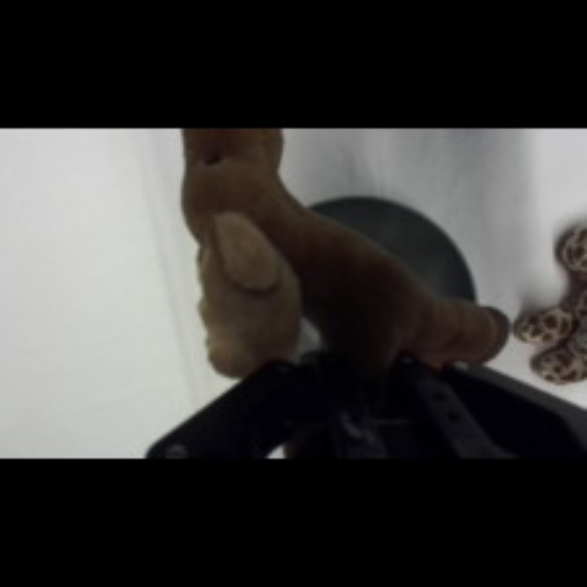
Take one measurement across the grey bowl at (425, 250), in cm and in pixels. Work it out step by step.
Real span: about 10.3 cm
Opposite edges: (347, 197), (472, 283)
Span in pixels = sqrt((472 - 347)^2 + (283 - 197)^2) = 152 px
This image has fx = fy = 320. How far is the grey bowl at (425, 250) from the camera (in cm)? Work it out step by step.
Distance from the camera = focal length * real span / span in pixels = 320 * 10.3 / 152 = 21.7 cm
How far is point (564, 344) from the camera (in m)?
0.262
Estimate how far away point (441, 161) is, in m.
0.263
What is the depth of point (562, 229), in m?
0.263
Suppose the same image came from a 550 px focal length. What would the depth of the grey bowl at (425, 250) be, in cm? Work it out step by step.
Distance from the camera = focal length * real span / span in pixels = 550 * 10.3 / 152 = 37.3 cm
